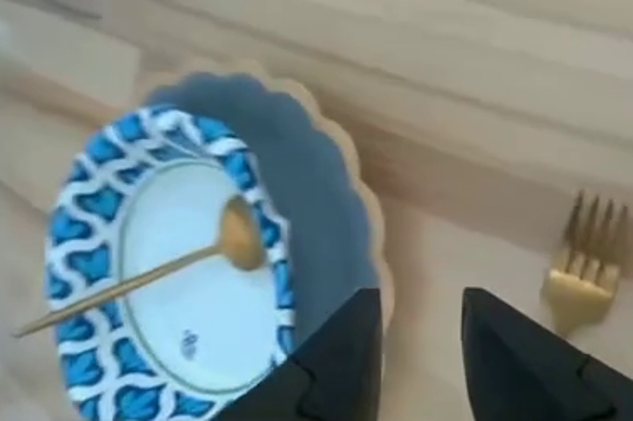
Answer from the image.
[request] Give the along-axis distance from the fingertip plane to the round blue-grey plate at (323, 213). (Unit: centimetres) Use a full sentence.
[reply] Along where the gripper points, the separation between its tips and the round blue-grey plate at (323, 213) is 14.3 cm.
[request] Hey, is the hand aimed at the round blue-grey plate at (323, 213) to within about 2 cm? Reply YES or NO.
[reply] NO
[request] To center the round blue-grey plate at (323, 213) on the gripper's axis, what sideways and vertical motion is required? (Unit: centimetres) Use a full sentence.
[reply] To center the round blue-grey plate at (323, 213) on the tool axis, the gripper moves 3.5 cm left and 3.0 cm down.
